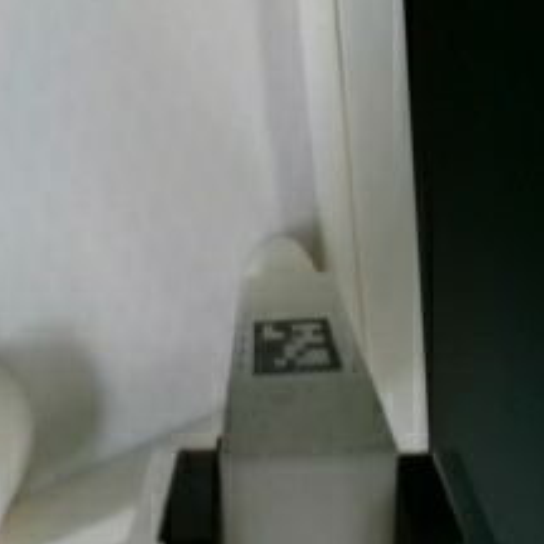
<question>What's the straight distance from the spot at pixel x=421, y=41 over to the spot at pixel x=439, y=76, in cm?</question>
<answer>About 1.1 centimetres, straight-line.</answer>
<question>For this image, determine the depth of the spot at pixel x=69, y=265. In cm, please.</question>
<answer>It's about 15.0 centimetres away.</answer>
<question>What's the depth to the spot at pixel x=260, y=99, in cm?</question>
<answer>14.8 centimetres from the camera.</answer>
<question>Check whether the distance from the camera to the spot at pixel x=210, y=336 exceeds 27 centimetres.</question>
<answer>No</answer>
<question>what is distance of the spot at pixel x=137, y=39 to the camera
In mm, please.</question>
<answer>The spot at pixel x=137, y=39 sits about 141 millimetres away.</answer>
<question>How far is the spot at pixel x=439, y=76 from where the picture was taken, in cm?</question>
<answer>Close to 15.5 centimetres.</answer>
